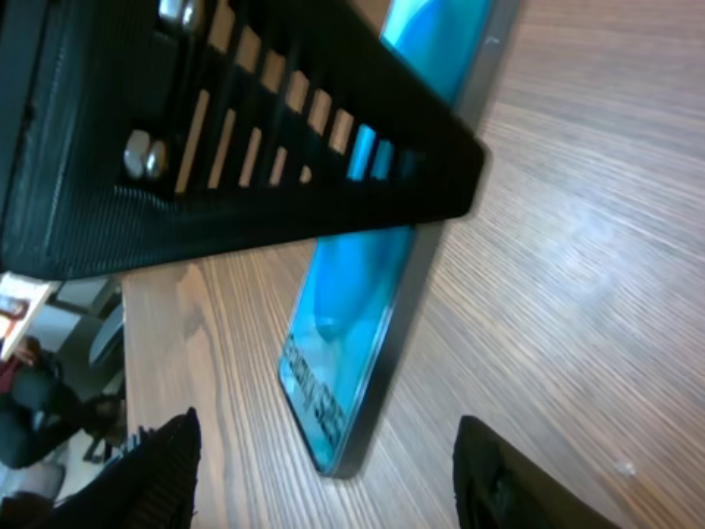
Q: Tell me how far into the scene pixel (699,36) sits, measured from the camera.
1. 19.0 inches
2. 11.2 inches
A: 2
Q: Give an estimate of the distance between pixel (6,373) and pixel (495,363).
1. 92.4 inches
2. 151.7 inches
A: 1
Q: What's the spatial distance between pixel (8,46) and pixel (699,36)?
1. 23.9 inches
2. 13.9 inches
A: 2
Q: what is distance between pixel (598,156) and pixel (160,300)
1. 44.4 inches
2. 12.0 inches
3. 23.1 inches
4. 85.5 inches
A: 3
